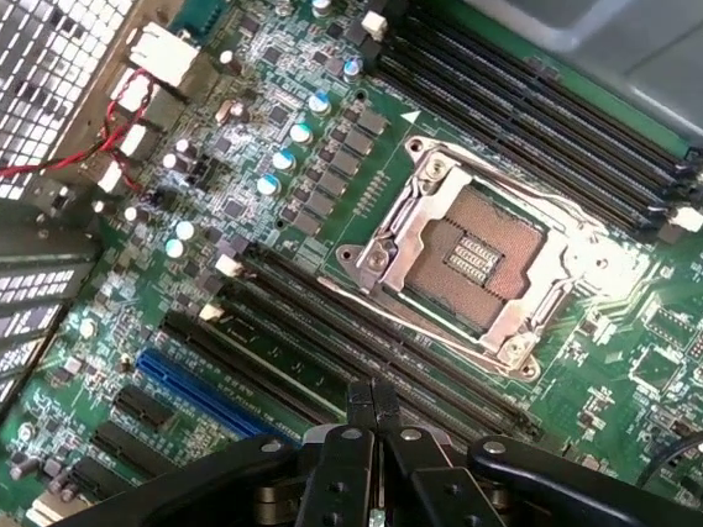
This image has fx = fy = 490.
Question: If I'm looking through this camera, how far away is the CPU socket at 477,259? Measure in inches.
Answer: approx. 8.3 inches

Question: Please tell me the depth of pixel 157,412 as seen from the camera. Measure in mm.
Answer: approx. 213 millimeters

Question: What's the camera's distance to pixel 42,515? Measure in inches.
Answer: approx. 8.2 inches

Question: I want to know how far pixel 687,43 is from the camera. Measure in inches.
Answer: approx. 6.4 inches

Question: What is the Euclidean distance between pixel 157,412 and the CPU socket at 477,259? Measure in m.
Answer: approx. 0.156 meters

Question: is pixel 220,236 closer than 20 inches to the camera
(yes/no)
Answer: yes

